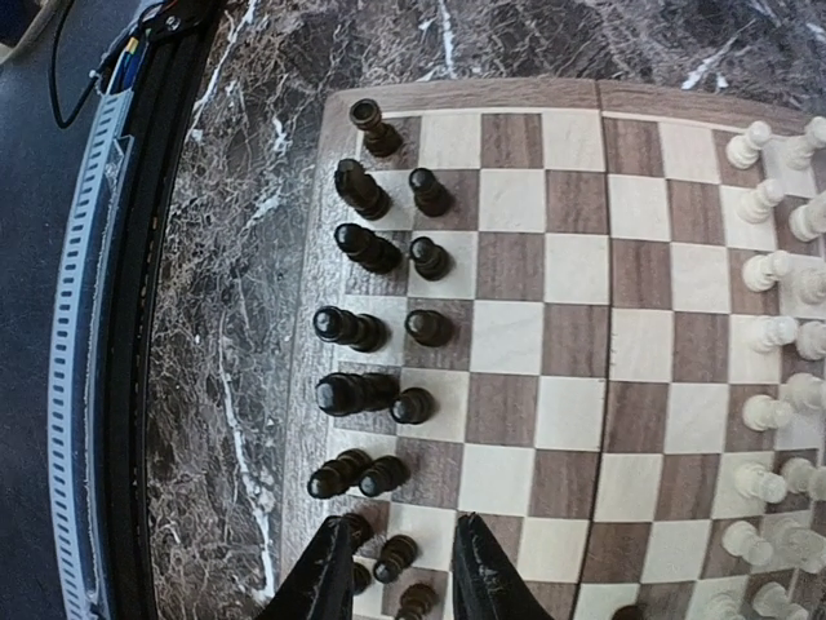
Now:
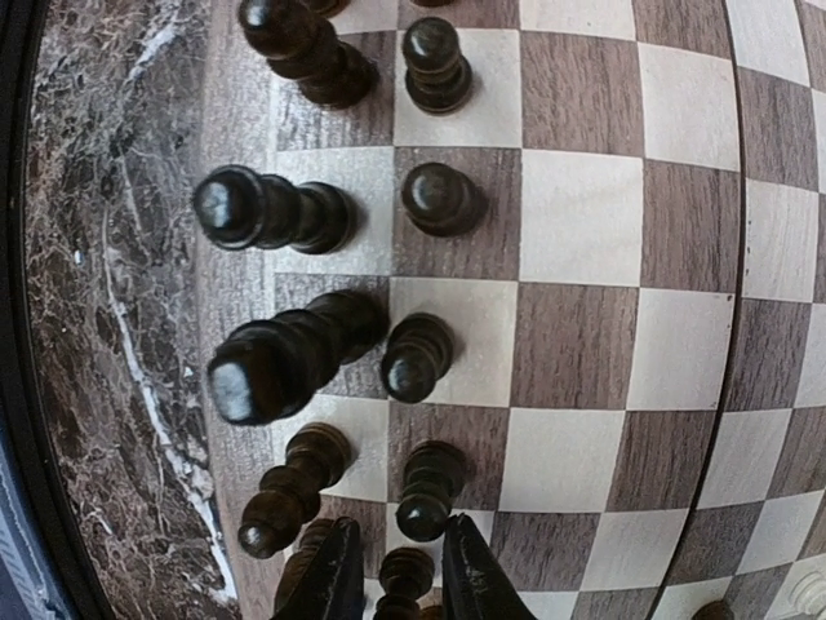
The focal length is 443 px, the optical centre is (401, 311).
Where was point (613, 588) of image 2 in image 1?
[540, 579]
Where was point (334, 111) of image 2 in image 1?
[377, 275]
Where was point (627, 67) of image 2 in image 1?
[538, 249]
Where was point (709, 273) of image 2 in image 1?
[585, 366]
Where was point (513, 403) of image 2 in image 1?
[466, 441]
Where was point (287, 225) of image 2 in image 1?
[350, 334]
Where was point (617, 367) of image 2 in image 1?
[527, 421]
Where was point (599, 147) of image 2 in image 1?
[517, 297]
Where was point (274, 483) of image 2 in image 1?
[329, 465]
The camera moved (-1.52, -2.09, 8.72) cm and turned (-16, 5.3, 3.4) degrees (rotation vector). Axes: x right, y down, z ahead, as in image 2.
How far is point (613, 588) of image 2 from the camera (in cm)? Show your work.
Match in image 1: (540, 579)
Lens distortion: too large to triangulate
Estimated depth ~ 10.7 cm
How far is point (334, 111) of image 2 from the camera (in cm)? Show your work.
Match in image 1: (377, 275)
Lens distortion: too large to triangulate
Estimated depth ~ 9.9 cm
